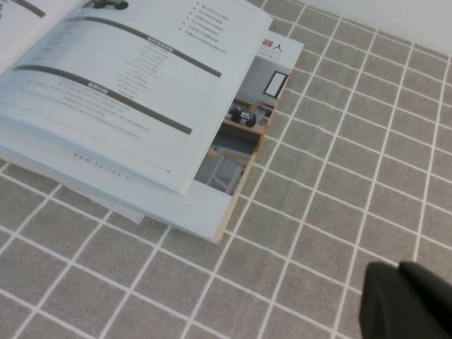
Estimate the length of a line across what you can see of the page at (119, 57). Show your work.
Actual size ≈ 19.2 cm
Edge pixels: (56, 29), (228, 106)
Size in the image = √((228 - 56)² + (106 - 29)²) = 188 px
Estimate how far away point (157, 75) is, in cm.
41.3
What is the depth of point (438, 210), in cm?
40.3
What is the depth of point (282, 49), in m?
0.496
